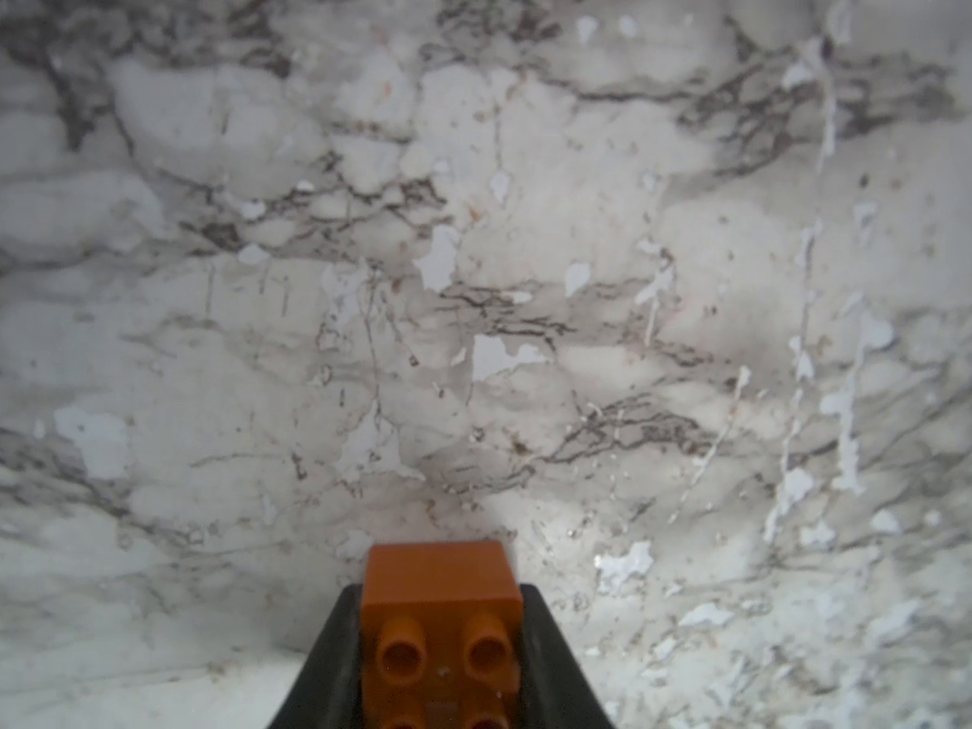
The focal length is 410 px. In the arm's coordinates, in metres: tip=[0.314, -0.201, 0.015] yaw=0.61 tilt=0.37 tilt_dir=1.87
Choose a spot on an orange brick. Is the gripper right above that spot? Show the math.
Orange brick: pixel (441, 600)
Where the gripper would land: (430, 603)
Gap right in the image ≈ 0.000 m
Gap up in the image ≈ 0.012 m
Image right, in the arm's axes = (cos(yaw), sin(yaw)) = (cos(0.61), sin(0.61)) = (0.820, 0.573)
Image up, in the arm's axes = (-sin(yaw), cos(yaw)) = (-0.573, 0.820)
Move = gap right × image right + gap up × image up = 0.000 × (0.820, 0.573) + 0.012 × (-0.573, 0.820) = (-0.007, 0.010) m
Goal = tip + move = (0.314, -0.201) + (-0.007, 0.010) = (0.307, -0.191) m
Distance to move = √((-0.007)² + 0.010²) = 0.012 m
Lined up (within 0.02 m)? 0.012 < 0.02, so yes
